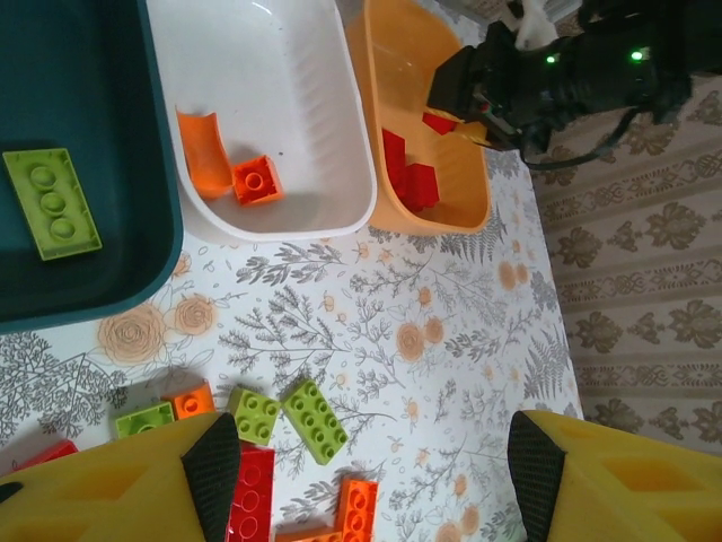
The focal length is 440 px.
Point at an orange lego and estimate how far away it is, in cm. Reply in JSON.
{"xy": [256, 183], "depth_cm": 34.2}
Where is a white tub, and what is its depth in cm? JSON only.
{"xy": [264, 62], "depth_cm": 39.1}
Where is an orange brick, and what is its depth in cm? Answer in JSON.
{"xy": [357, 508], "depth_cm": 35.5}
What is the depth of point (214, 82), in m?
0.35
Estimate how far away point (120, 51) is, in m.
0.28
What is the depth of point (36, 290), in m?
0.25
